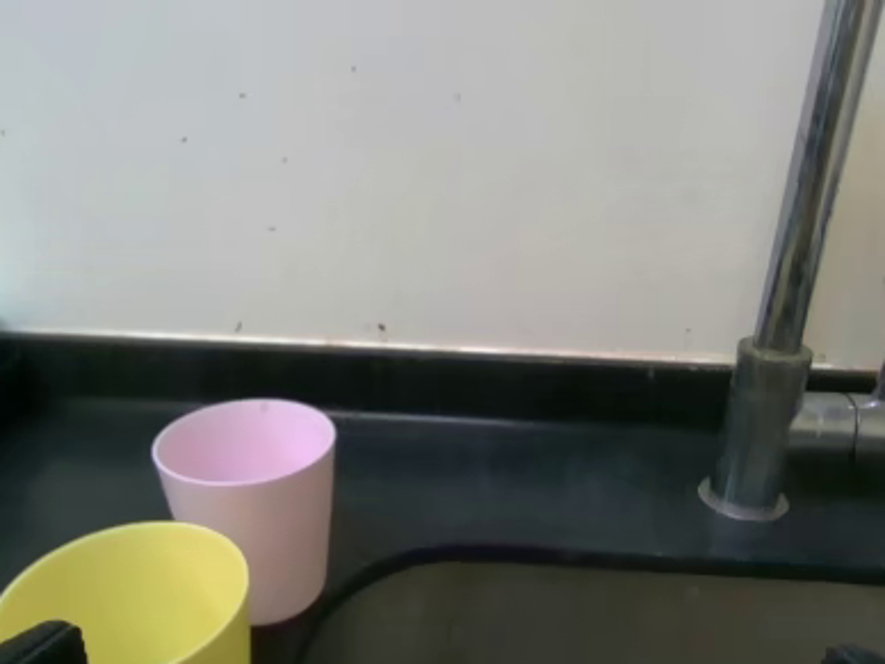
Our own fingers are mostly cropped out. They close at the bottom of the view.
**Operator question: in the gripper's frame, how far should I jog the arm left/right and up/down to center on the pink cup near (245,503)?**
left 8.6 centimetres / down 9.4 centimetres

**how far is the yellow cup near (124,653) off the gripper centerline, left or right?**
left 11.8 centimetres

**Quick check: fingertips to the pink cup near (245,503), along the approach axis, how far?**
16.7 centimetres

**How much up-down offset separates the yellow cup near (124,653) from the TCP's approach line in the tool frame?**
down 12.1 centimetres

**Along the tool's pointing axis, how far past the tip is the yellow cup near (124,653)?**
11.3 centimetres

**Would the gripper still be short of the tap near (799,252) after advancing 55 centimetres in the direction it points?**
no

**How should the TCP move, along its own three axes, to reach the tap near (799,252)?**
right 15.7 centimetres / down 2.4 centimetres / forward 27.8 centimetres

